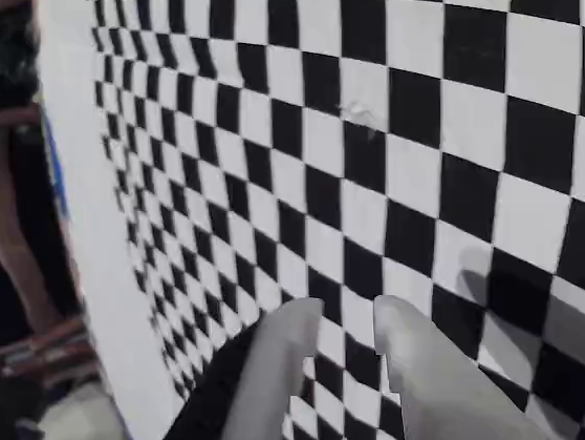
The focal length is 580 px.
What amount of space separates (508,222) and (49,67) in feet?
1.575

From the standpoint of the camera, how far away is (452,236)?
0.155 metres

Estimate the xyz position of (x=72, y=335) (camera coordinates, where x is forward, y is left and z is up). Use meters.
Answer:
(0.778, 0.328, -0.171)

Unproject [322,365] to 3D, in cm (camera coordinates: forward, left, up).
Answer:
(23.5, -1.2, -6.1)

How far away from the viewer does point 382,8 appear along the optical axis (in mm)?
151

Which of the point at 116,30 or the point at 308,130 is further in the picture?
the point at 116,30

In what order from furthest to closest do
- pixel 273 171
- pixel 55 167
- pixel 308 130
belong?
pixel 55 167 > pixel 273 171 > pixel 308 130

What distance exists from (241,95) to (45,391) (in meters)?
1.338

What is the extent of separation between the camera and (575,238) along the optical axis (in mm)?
122

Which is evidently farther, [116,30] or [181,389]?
[181,389]

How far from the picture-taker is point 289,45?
189 mm

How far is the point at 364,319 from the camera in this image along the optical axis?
200 millimetres

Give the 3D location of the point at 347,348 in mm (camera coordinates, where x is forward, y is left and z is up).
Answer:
(216, -21, -49)

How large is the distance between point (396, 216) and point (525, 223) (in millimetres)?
47

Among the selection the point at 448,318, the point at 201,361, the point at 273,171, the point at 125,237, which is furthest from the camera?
the point at 125,237

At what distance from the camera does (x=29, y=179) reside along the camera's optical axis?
0.836 m

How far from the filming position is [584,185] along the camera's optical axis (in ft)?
0.380

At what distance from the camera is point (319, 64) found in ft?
0.590

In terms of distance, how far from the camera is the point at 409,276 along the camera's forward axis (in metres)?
0.174

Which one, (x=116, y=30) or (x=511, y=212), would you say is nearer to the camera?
(x=511, y=212)

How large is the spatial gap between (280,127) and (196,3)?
0.243ft

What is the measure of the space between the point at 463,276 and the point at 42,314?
2.490 ft
